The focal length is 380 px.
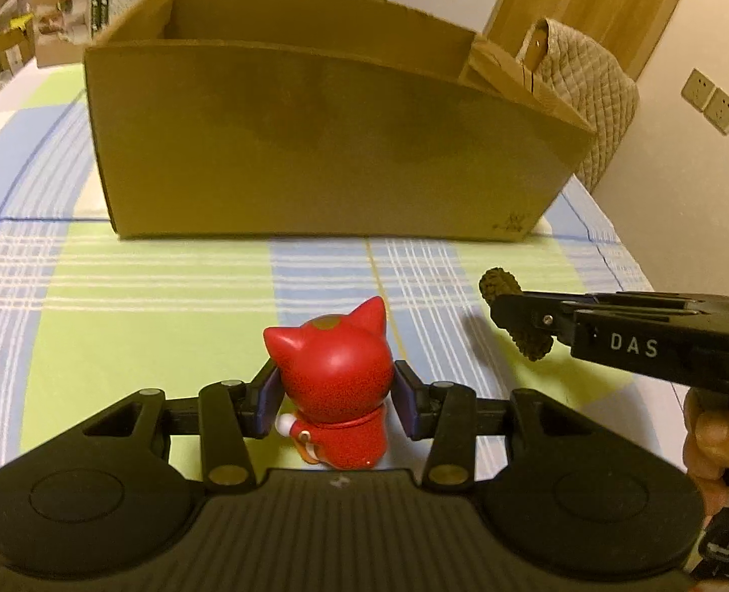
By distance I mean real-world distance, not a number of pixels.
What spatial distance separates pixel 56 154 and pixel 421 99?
0.973ft

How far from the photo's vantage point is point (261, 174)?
19.6 cm

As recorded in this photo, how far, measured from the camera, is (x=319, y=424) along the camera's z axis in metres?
0.136

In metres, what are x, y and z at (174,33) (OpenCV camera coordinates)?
(-0.175, -0.246, 0.255)

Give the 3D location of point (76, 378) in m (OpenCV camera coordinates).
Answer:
(-0.148, 0.046, 0.149)

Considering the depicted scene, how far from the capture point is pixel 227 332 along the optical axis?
19.7 cm

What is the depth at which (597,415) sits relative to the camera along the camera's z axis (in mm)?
238

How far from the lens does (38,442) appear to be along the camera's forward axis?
0.121 metres

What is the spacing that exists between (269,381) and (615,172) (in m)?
1.074

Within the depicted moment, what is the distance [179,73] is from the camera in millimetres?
131

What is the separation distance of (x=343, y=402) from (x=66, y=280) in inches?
7.28

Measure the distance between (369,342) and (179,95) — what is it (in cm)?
13.9

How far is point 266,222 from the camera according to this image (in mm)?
229

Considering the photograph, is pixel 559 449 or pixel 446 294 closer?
pixel 559 449

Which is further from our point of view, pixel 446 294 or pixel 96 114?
pixel 446 294

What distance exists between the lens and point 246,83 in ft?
0.478

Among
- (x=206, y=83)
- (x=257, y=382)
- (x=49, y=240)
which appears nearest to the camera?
(x=257, y=382)

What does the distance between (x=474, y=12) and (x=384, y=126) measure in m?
0.678

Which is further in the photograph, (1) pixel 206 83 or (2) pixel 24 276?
(2) pixel 24 276

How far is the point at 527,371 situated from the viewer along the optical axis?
0.796 ft

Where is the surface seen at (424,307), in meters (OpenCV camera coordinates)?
(0.041, 0.008, 0.250)

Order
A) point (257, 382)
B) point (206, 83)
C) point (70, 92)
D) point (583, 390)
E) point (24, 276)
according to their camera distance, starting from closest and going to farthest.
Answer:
point (257, 382) → point (206, 83) → point (24, 276) → point (583, 390) → point (70, 92)

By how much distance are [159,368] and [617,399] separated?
13.06 inches
